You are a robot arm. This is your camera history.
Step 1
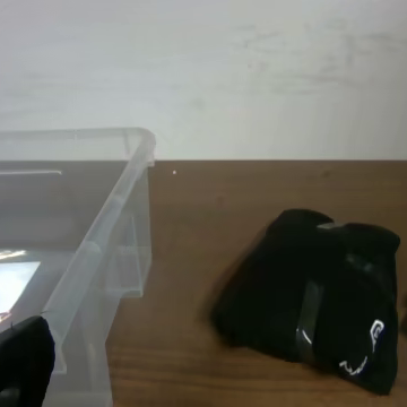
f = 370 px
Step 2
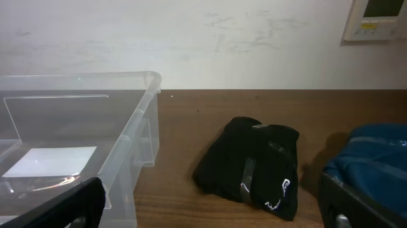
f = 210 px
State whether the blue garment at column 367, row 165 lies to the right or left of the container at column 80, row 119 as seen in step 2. right
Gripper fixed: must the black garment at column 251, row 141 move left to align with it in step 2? yes
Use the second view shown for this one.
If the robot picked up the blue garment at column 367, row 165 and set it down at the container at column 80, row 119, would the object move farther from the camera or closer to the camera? farther
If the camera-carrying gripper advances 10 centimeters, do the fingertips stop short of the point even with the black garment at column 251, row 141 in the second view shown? yes
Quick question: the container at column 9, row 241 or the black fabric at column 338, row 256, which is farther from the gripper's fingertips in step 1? the container
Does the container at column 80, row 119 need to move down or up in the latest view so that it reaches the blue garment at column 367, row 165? down
